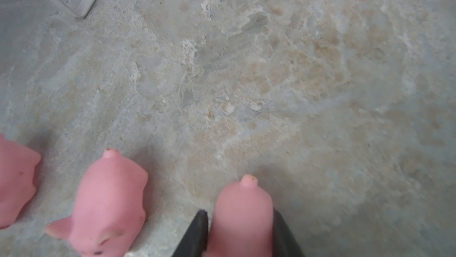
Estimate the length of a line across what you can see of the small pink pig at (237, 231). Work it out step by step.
Real span ~ 2.6 cm
Edge pixels: (209, 234), (272, 229)
Apparent span = sqrt((272 - 209)**2 + (234 - 229)**2) = 63 px
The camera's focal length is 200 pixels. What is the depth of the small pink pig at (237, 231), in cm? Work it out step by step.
Depth = focal length * real span / apparent span = 200 * 2.6 / 63 = 8.3 cm
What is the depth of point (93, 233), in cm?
8.8
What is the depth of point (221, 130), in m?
0.12
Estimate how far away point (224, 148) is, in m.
0.12
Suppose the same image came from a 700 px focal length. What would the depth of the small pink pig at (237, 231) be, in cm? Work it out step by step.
Depth = focal length * real span / apparent span = 700 * 2.6 / 63 = 28.9 cm
